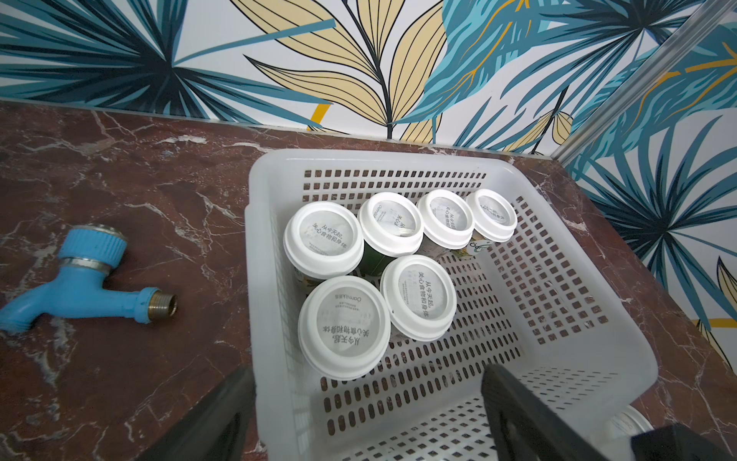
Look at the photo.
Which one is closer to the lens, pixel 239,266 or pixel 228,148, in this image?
For pixel 239,266 versus pixel 228,148, closer to the camera is pixel 239,266.

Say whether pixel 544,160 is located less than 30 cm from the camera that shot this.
No.

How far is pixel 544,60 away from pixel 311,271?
Pixel 544,60 and pixel 311,271 are 57.8 cm apart.

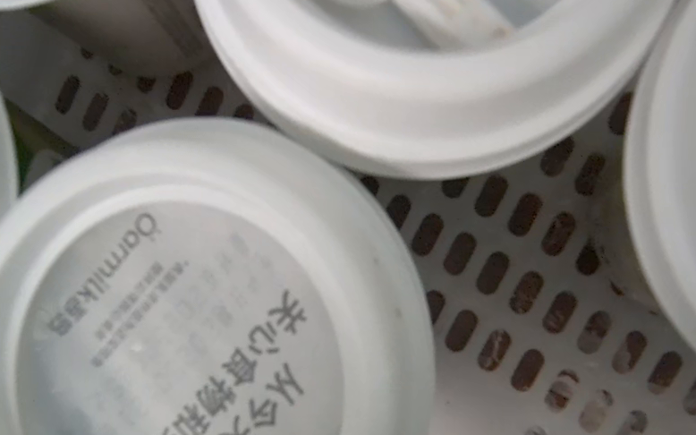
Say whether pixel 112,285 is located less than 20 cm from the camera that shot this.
Yes.

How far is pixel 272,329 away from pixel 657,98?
Pixel 272,329 and pixel 657,98 are 6.0 cm apart.

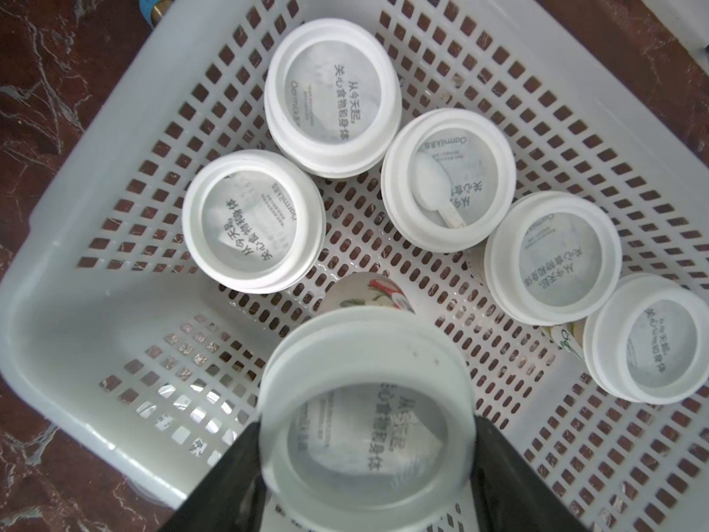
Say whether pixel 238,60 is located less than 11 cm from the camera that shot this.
No.

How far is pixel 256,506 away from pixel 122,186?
Pixel 256,506 and pixel 122,186 are 13.5 cm apart.

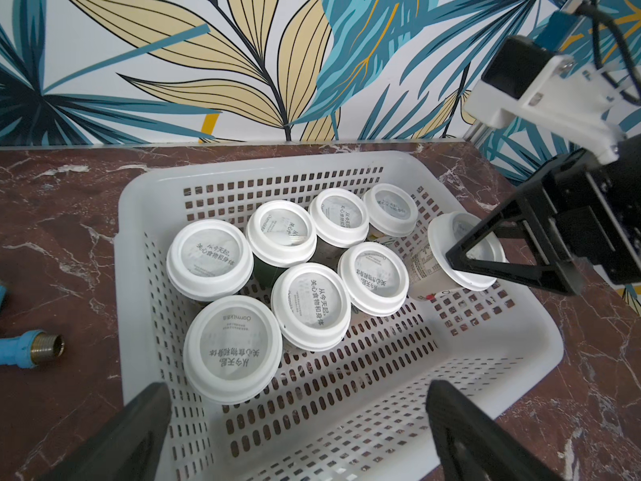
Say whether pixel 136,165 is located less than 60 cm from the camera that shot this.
Yes.

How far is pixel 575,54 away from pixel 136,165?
Pixel 575,54 and pixel 136,165 are 83.6 cm apart.

